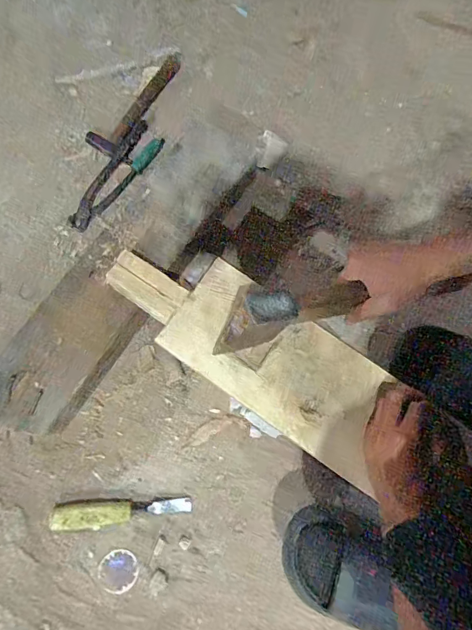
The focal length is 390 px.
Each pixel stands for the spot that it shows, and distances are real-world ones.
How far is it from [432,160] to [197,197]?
42.5 centimetres

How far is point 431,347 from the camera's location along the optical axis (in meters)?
0.48

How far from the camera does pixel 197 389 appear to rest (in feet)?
1.93

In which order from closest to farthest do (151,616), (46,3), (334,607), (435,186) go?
(334,607), (151,616), (435,186), (46,3)

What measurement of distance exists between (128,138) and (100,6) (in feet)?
1.03

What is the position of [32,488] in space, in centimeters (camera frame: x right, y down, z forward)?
(-28.6, 24.3, 55.0)

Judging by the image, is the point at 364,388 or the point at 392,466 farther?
the point at 364,388

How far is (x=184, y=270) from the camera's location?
63.3 centimetres

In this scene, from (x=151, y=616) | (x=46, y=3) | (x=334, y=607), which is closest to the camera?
(x=334, y=607)

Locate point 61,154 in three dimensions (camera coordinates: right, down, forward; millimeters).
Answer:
(-301, -277, 680)

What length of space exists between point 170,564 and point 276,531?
0.15m

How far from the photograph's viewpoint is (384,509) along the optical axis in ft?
1.38

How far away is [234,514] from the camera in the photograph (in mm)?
558

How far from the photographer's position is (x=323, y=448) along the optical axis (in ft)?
1.51

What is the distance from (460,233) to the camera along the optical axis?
65.7cm

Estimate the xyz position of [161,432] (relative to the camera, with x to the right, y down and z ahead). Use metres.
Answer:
(-0.110, 0.173, 0.578)

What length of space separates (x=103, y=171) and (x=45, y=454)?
1.504 ft

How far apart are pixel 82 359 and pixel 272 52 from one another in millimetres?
678

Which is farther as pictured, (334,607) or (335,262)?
(335,262)

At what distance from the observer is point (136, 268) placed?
0.50m

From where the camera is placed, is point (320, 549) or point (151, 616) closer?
point (320, 549)

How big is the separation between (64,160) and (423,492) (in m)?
0.72

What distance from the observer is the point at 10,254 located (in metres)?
0.65
